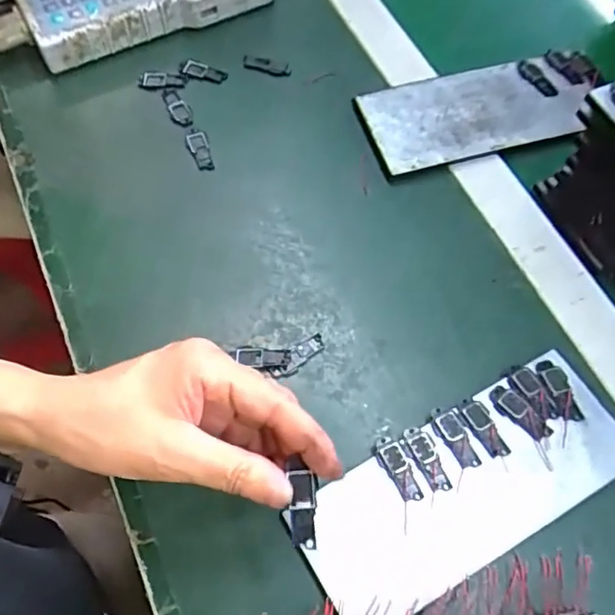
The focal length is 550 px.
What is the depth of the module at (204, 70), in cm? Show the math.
Edge pixels: (182, 64), (225, 80)
Real size ≈ 3.8 cm
Size in pixels = √((225 - 182)² + (80 - 64)²) = 46 px
Distance = focal length × real size / size in pixels = 550 × 3.8 / 46 = 45.4 cm
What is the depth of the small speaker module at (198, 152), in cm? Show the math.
Edge pixels: (194, 129), (203, 170)
Real size ≈ 3.2 cm
Size in pixels = √((203 - 194)² + (170 - 129)²) = 42 px
Distance = focal length × real size / size in pixels = 550 × 3.2 / 42 = 41.9 cm
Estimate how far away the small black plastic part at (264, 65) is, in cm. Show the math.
Edge pixels: (243, 59), (291, 73)
Real size ≈ 4.1 cm
Size in pixels = √((291 - 243)² + (73 - 59)²) = 50 px
Distance = focal length × real size / size in pixels = 550 × 4.1 / 50 = 45.1 cm
